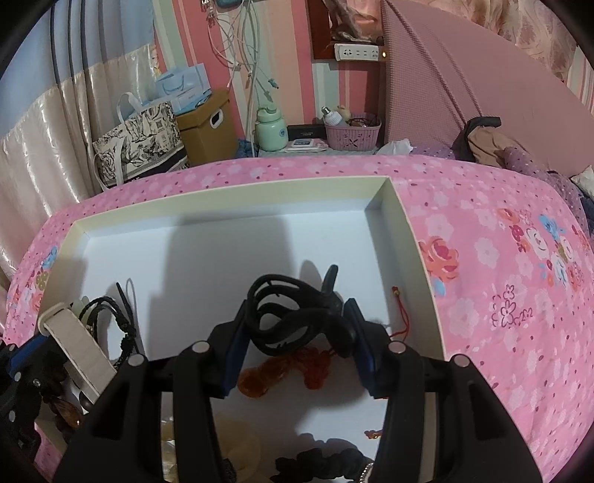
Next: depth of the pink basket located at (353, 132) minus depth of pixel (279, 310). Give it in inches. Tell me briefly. 22.7 inches farther.
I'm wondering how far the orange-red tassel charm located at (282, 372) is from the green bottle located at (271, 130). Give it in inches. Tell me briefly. Best guess: 30.5 inches.
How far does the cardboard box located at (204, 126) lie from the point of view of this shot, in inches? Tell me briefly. It's 22.4 inches away.
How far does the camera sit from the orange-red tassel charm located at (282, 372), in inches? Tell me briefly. Around 4.3 inches.
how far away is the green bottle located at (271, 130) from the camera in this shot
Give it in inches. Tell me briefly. 28.5 inches or so.
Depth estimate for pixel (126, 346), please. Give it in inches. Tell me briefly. Maybe 4.5 inches.
